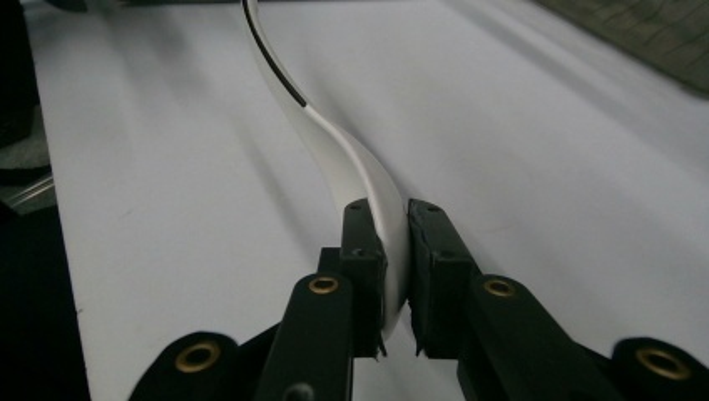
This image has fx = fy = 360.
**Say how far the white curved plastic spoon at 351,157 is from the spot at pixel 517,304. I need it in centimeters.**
6.5 cm

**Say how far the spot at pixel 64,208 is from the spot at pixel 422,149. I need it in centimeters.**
18.1 cm

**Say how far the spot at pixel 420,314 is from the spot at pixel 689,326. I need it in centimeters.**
9.6 cm

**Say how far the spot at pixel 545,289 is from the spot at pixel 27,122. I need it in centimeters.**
167.3 cm

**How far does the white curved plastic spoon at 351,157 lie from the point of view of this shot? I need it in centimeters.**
11.2 cm

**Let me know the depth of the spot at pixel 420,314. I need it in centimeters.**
7.9 cm

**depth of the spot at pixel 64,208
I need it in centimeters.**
18.3 cm

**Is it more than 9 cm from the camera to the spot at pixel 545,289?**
yep

